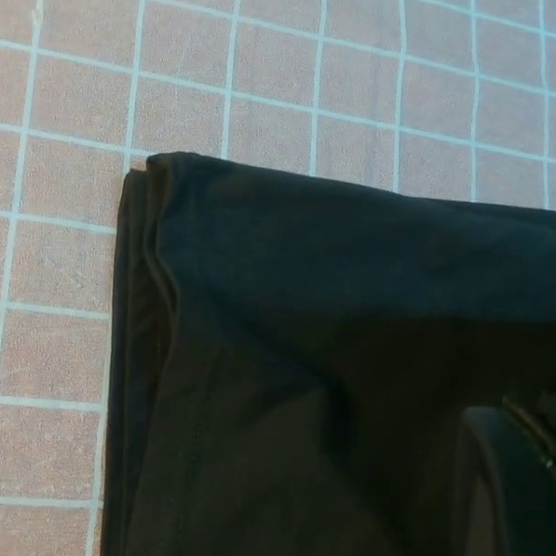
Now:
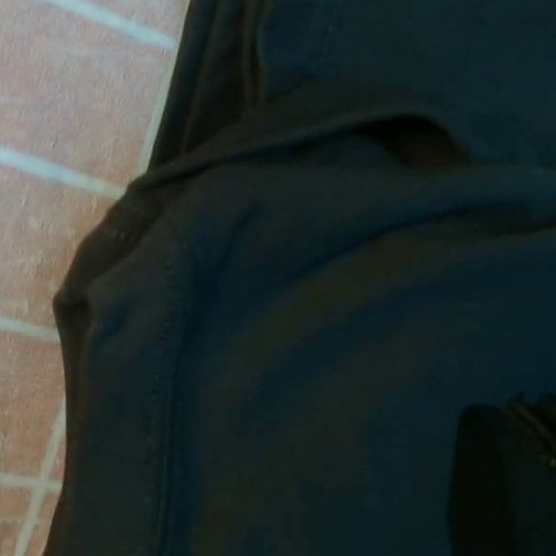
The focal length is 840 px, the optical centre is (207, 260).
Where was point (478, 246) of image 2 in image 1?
[320, 390]
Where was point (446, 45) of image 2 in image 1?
[268, 278]
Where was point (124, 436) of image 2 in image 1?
out of view
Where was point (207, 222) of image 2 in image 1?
[148, 411]
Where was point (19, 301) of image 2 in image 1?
[47, 486]
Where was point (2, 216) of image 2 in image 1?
[28, 437]
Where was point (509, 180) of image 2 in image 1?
[327, 346]
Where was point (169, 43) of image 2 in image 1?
[105, 316]
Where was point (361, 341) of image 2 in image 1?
[264, 465]
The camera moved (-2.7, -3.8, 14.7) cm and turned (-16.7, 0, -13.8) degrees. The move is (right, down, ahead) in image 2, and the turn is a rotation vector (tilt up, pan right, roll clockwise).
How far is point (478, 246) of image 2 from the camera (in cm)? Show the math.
Match in image 1: (320, 390)
Lens distortion: small
Without the rotation = (320, 390) rotated by (16.7, 0, 13.8) degrees = (315, 169)
Shift in x = 315 - 478 = -163 px
Pixels from centre = 315 - 207 = 108 px
Depth = (focal length * move right - pixels from centre * move ahead) / shift = (840 * (-2.7) - 108 * 14.7) / (-163) = (-2268 - 1587.6) / (-163) = -3855.6 / (-163) = 23.7 cm
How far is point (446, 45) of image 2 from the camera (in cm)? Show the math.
Match in image 1: (268, 278)
Lens distortion: small
Without the rotation = (268, 278) rotated by (16.7, 0, 13.8) degrees = (294, 45)
Shift in x = 294 - 446 = -152 px
Pixels from centre = 294 - 207 = 87 px
Depth = (focal length * move right - pixels from centre * move ahead) / shift = (840 * (-2.7) - 87 * 14.7) / (-152) = (-2268 - 1278.9) / (-152) = -3546.9 / (-152) = 23.3 cm
